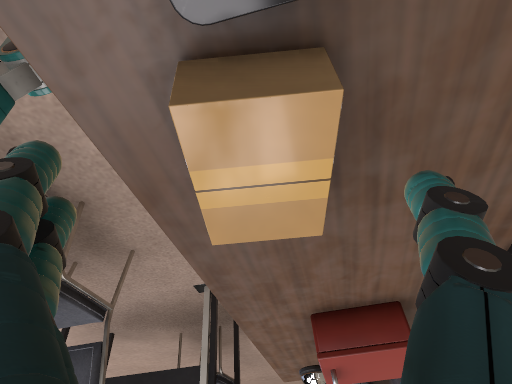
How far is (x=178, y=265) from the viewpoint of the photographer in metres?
2.20

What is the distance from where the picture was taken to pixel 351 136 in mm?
304

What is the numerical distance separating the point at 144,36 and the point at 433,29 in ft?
0.68

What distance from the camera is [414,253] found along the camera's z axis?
1.556 ft

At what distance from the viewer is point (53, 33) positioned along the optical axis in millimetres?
221

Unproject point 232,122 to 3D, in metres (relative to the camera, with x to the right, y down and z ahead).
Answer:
(-0.015, -0.046, 0.212)

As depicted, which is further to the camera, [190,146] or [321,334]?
[321,334]

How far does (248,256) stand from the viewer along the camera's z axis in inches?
17.79

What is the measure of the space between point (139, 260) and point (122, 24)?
2.10 m

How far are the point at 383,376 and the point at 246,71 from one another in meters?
0.73

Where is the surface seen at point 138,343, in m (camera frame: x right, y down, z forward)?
(-1.201, 1.549, 3.293)

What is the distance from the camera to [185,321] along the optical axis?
115.73 inches

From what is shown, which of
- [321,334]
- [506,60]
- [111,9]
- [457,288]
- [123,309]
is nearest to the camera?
[457,288]

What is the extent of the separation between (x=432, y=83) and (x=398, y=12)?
7.3 cm

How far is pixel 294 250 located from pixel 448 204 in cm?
35.2

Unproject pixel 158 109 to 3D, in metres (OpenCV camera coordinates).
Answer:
(-0.082, -0.069, 0.269)

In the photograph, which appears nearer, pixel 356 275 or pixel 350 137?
pixel 350 137

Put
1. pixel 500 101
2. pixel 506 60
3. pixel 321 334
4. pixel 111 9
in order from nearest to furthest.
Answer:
pixel 111 9 < pixel 506 60 < pixel 500 101 < pixel 321 334

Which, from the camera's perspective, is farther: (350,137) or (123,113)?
(350,137)

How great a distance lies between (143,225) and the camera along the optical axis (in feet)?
6.06

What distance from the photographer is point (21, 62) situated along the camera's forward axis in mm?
657

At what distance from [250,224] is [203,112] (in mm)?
125

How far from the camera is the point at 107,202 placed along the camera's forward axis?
168.5cm
